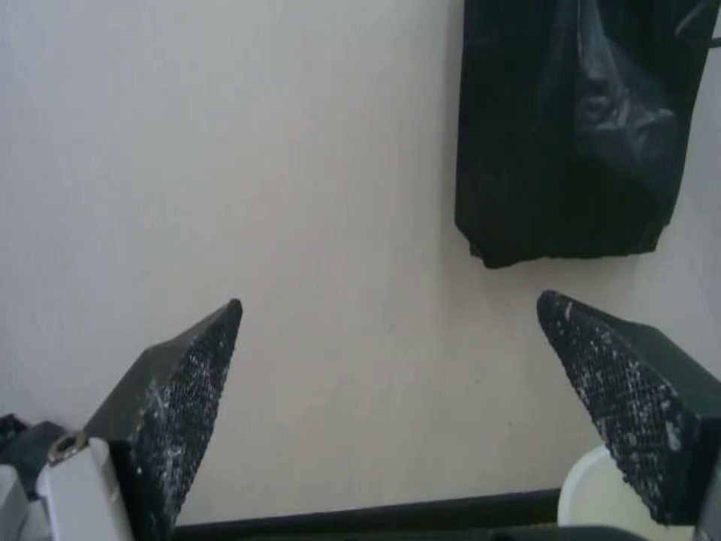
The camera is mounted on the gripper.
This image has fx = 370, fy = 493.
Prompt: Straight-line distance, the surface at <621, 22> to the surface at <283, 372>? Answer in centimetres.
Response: 57.3

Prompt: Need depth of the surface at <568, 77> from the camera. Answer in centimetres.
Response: 42.6

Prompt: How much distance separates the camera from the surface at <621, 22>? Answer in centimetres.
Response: 41.6

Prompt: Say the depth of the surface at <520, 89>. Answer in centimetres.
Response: 42.7

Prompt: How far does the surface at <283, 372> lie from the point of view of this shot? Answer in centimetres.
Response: 60.5

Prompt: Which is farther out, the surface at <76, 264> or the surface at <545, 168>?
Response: surface at <76, 264>

